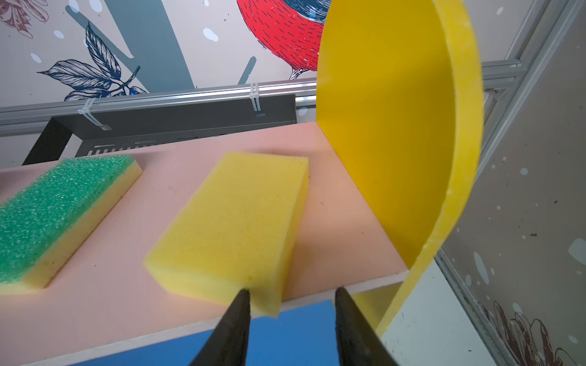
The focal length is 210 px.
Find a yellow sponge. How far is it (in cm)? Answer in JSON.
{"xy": [222, 249], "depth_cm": 10.8}
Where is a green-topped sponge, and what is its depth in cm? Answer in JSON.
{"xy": [52, 215], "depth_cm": 14.3}
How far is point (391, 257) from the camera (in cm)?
12.9
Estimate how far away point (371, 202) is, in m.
0.16
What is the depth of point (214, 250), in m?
0.11
